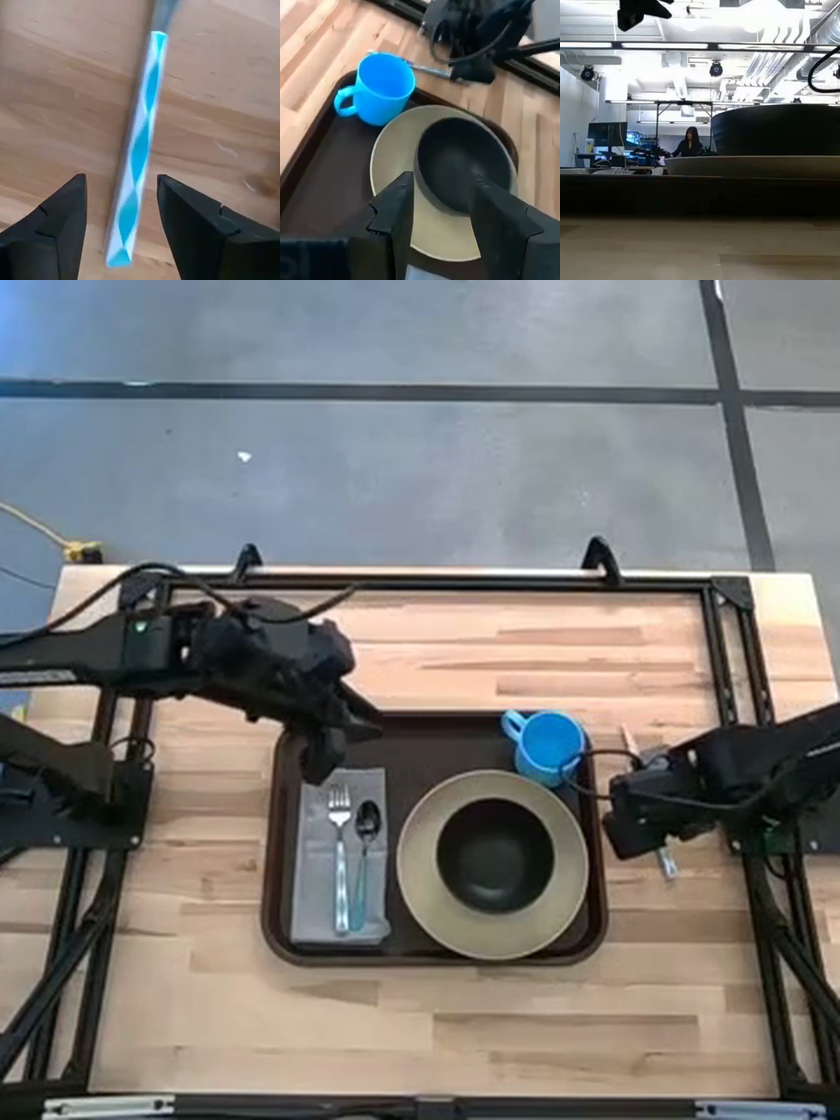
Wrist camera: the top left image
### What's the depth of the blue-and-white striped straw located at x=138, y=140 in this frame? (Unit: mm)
130 mm.

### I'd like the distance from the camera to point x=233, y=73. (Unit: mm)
126 mm.

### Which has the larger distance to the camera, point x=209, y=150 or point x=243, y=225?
Point x=209, y=150.

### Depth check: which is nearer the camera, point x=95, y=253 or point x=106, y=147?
Point x=106, y=147.

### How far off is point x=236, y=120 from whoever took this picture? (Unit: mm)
138 mm.

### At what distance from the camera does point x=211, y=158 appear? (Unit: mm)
146 mm.

